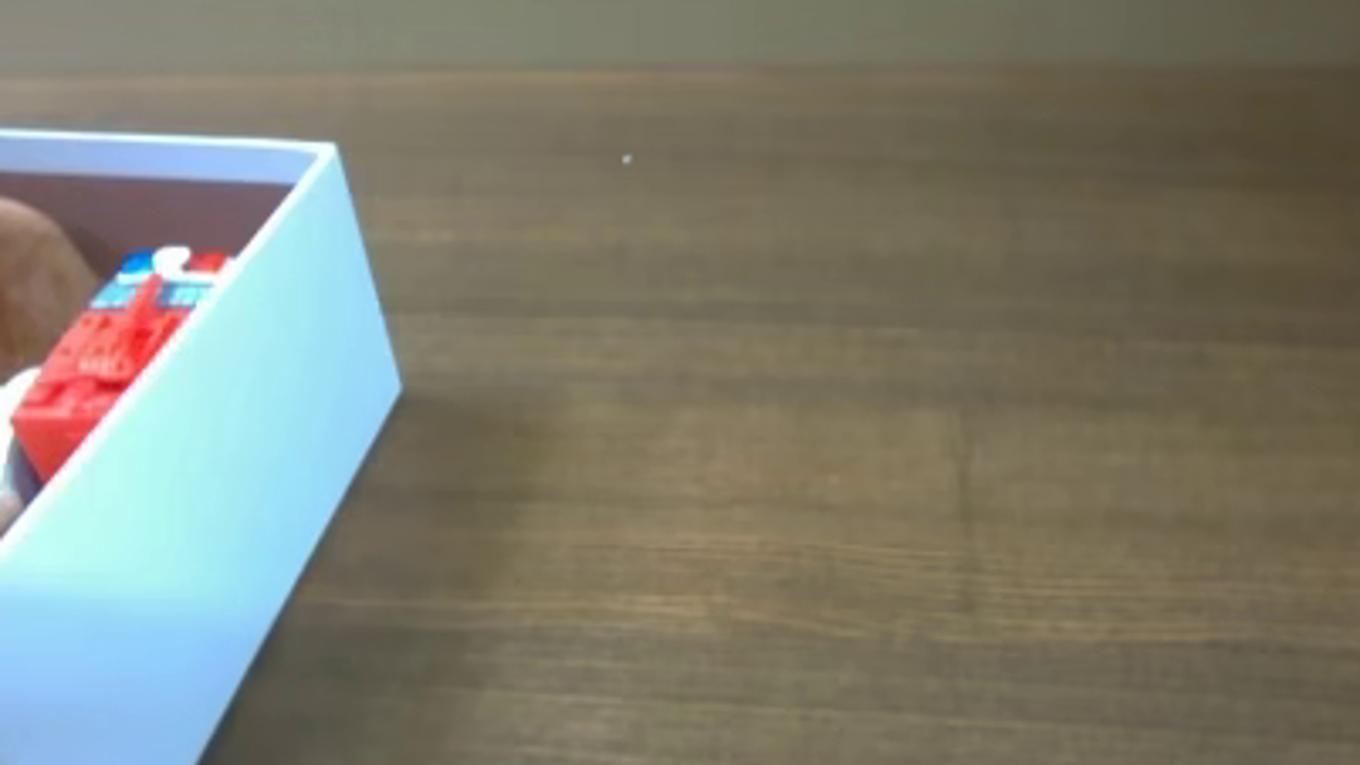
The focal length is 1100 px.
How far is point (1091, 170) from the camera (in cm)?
49.4
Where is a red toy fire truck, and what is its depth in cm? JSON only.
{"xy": [140, 306], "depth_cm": 29.9}
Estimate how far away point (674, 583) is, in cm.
31.7
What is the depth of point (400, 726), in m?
0.283
